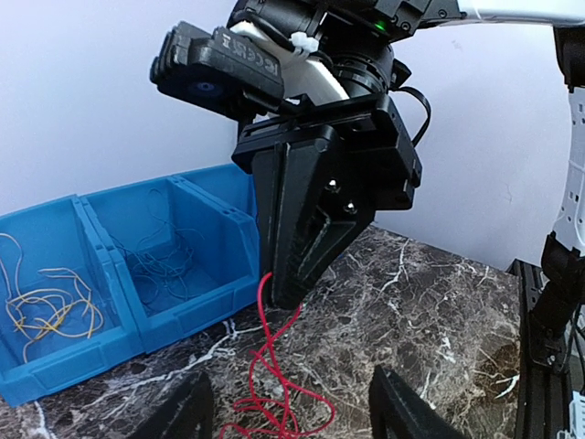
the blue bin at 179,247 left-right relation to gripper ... left
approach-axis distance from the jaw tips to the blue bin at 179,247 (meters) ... 0.361
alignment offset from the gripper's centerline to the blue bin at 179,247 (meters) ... left by 0.174; down by 0.148
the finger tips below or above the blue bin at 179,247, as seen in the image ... below
